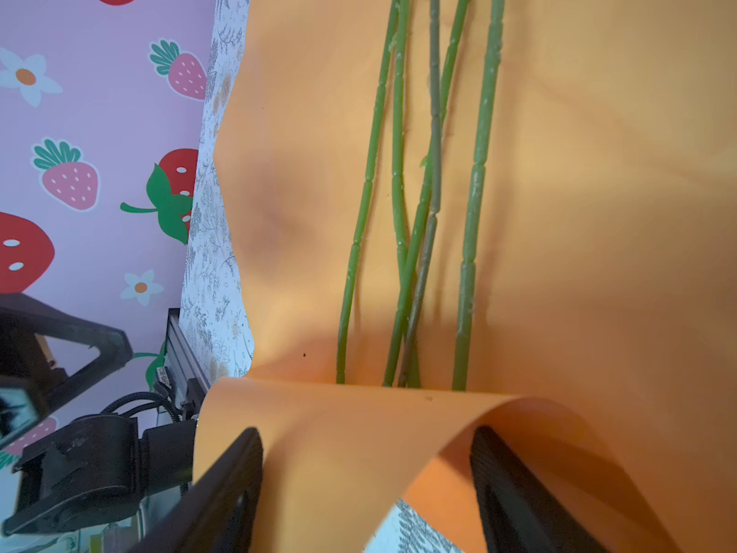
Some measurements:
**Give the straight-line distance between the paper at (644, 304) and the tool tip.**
Approximately 9.4 cm

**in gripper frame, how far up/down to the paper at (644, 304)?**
Up by 3.7 cm

